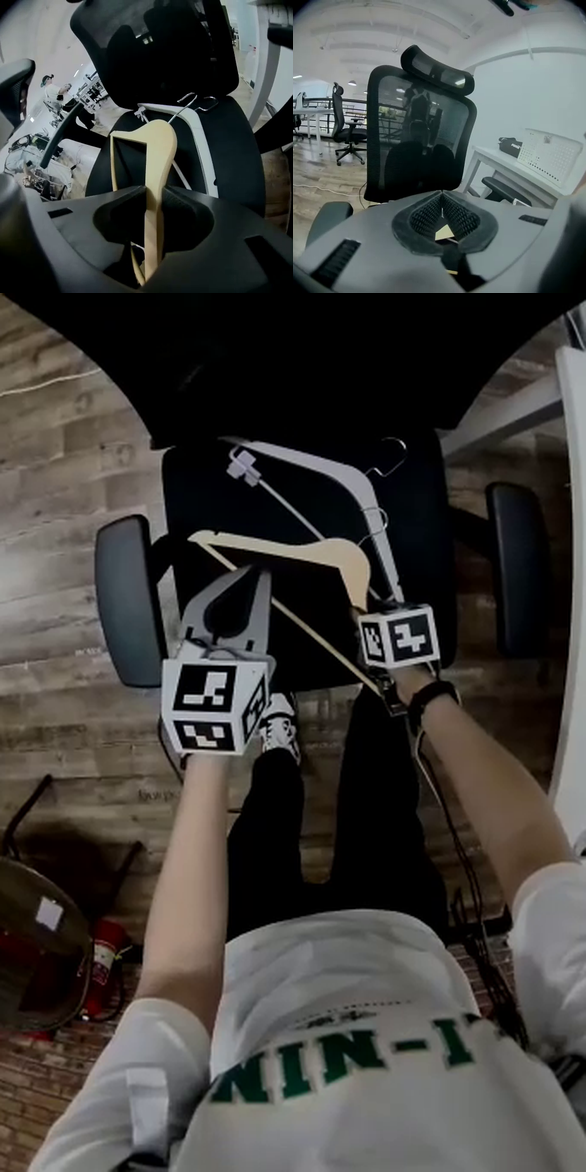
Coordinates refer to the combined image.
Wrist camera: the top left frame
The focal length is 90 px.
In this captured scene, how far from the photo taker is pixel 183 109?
0.23m

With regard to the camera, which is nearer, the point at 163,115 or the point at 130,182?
the point at 130,182

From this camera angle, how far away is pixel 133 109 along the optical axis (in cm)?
40.5

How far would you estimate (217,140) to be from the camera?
0.521 ft

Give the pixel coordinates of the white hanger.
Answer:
(201, 149)

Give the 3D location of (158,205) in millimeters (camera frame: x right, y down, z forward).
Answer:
(14, 74, 96)

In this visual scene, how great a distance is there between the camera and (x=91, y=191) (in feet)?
0.84

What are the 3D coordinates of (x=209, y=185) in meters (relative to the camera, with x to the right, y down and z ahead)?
(0.113, 0.072, 0.127)

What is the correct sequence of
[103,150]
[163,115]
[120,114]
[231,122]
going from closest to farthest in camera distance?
[231,122] → [163,115] → [103,150] → [120,114]

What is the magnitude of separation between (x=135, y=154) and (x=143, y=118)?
5.78 inches

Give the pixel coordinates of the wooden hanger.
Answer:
(157, 152)

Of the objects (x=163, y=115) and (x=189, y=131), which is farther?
(x=163, y=115)

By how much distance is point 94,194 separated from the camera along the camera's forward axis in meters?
0.24

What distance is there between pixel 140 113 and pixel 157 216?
1.038 feet

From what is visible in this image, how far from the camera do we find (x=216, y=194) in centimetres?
11.5

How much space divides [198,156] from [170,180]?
8.1 cm

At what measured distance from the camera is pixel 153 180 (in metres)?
0.10

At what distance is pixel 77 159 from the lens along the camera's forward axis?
5.269 ft

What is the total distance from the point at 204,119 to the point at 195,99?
0.329 ft
